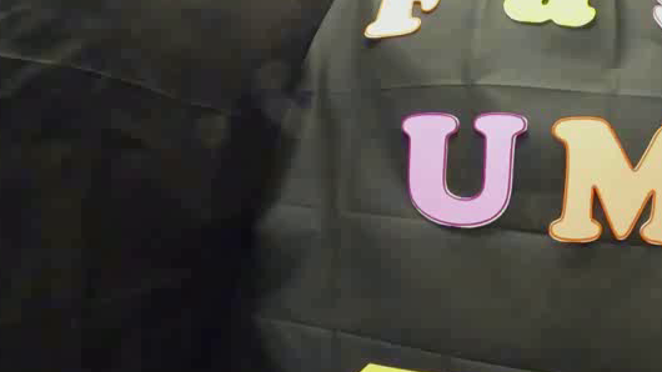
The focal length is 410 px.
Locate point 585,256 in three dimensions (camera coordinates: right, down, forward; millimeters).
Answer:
(509, 157, 669)

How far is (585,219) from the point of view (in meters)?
0.677

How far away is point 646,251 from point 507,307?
33.6 cm

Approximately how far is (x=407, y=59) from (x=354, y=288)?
2.252 feet

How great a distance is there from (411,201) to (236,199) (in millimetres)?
428

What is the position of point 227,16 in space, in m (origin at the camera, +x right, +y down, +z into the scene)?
(-0.274, -0.437, 0.825)

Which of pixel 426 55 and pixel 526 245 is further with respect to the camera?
pixel 426 55

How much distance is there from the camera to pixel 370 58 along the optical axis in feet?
3.528

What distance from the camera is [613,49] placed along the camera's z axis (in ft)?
2.215

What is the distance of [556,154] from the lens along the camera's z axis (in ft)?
2.413

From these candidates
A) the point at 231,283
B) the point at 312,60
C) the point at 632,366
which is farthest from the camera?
the point at 312,60

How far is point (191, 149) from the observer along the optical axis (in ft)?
2.654

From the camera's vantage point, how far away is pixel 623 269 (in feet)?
2.015

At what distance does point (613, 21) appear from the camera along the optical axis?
0.679 metres

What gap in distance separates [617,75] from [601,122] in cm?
14.0

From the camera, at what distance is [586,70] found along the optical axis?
71.4 centimetres

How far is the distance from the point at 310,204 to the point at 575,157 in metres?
0.653

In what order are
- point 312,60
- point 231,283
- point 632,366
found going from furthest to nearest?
point 312,60 > point 231,283 > point 632,366

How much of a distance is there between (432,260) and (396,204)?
177mm

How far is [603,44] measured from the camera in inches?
27.22

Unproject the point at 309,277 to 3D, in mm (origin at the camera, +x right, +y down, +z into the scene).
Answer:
(-63, 258, 993)

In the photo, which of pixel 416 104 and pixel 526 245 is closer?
pixel 526 245

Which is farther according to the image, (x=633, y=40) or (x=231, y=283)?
(x=231, y=283)
